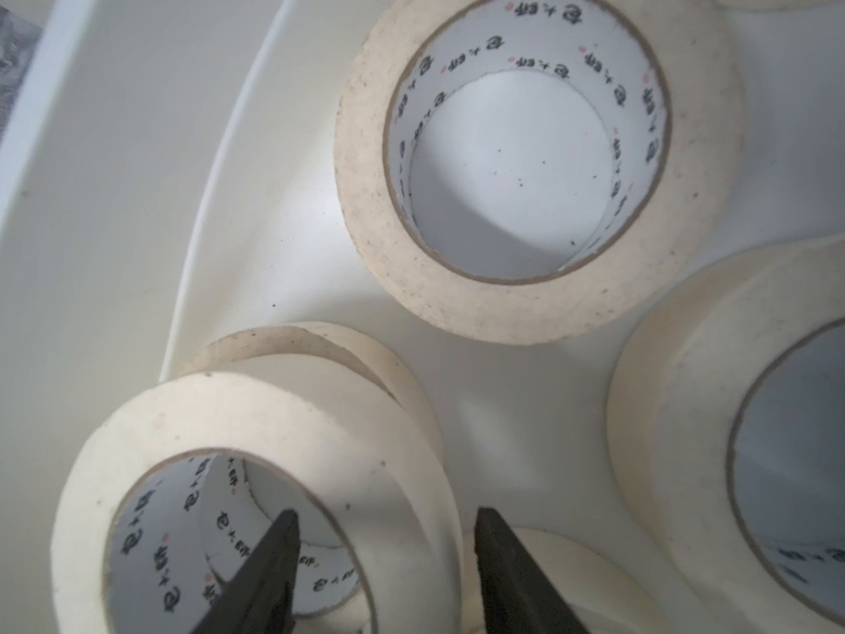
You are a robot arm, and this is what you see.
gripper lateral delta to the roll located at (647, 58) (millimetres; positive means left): -72
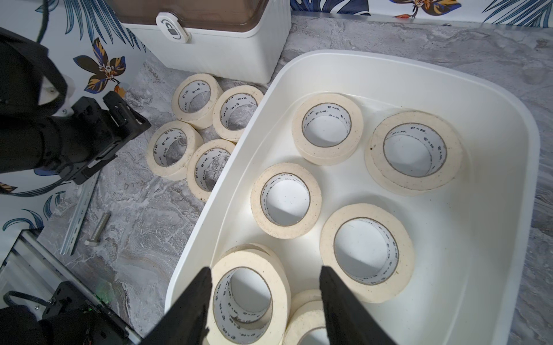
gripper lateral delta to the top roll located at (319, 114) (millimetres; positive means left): -99
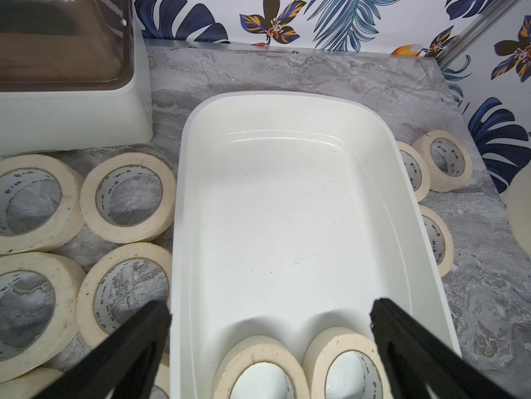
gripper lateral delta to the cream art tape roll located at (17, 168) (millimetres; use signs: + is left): 316
